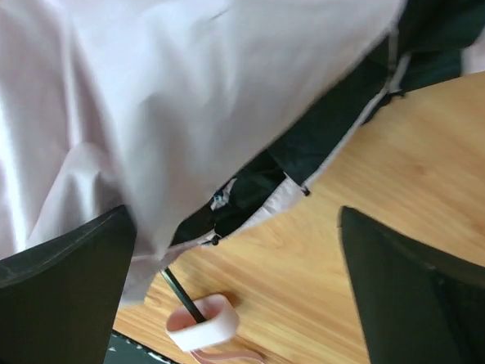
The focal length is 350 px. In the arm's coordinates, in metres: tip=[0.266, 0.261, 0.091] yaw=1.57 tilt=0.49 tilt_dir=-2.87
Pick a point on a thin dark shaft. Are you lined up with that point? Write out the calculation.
Thin dark shaft: pixel (181, 292)
Spot straight below the gripper: (248, 153)
Gap right in the image ≈ -0.047 m
Gap up in the image ≈ -0.103 m
Image right, in the arm's axes = (cos(yaw), sin(yaw)) = (cos(1.57), sin(1.57)) = (0.001, 1.000)
Image up, in the arm's axes = (-sin(yaw), cos(yaw)) = (-1.000, 0.001)
Move = gap right × image right + gap up × image up = -0.047 × (0.001, 1.000) + (-0.103) × (-1.000, 0.001) = (0.103, -0.047) m
New position = tip + move = (0.266, 0.261) + (0.103, -0.047) = (0.369, 0.214) m
Distance to move = √(0.103² + (-0.047)²) = 0.113 m
Lined up (within 0.02 m)? 0.113 ≥ 0.02, so no
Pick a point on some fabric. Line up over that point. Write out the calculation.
Fabric: pixel (140, 84)
Spot straight below the gripper: (248, 153)
Gap right in the image ≈ -0.017 m
Gap up in the image ≈ 0.059 m
Image right, in the arm's axes = (cos(yaw), sin(yaw)) = (cos(1.57), sin(1.57)) = (0.001, 1.000)
Image up, in the arm's axes = (-sin(yaw), cos(yaw)) = (-1.000, 0.001)
Move = gap right × image right + gap up × image up = -0.017 × (0.001, 1.000) + 0.059 × (-1.000, 0.001) = (-0.059, -0.017) m
New position = tip + move = (0.266, 0.261) + (-0.059, -0.017) = (0.207, 0.244) m
Distance to move = √((-0.059)² + (-0.017)²) = 0.061 m
Lined up already (within 0.02 m)? 0.061 ≥ 0.02, so no
